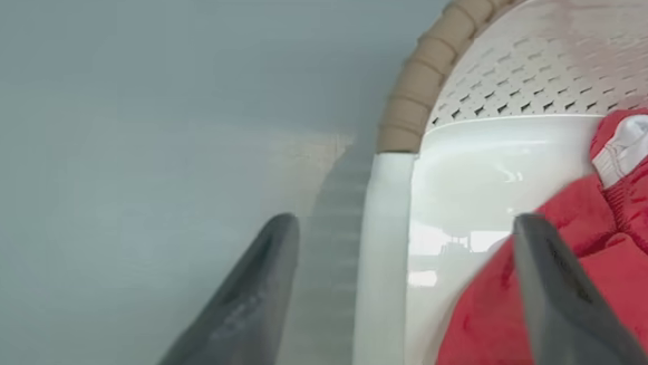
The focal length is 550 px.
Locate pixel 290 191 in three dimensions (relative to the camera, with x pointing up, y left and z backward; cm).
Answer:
(-0.5, 1.4, -25.2)

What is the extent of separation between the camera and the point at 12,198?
242 mm

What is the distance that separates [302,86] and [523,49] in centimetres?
11.4

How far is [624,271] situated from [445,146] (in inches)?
3.49

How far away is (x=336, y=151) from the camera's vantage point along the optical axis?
0.254 m

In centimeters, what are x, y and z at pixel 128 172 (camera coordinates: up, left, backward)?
(0.4, 8.2, -24.6)

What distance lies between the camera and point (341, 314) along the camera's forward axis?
0.251m

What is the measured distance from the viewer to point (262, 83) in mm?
251

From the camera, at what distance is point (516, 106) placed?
0.222 meters

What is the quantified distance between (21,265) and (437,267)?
0.568ft

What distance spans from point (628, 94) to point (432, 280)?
0.375 ft

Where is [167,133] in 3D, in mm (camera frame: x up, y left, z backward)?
(21, 66, -248)

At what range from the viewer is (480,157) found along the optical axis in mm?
238

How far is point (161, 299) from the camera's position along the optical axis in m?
0.246

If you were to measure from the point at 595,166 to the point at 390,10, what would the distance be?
0.120m

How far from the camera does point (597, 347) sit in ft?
0.222

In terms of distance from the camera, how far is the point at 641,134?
0.218 m

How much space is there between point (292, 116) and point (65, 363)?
14.0cm
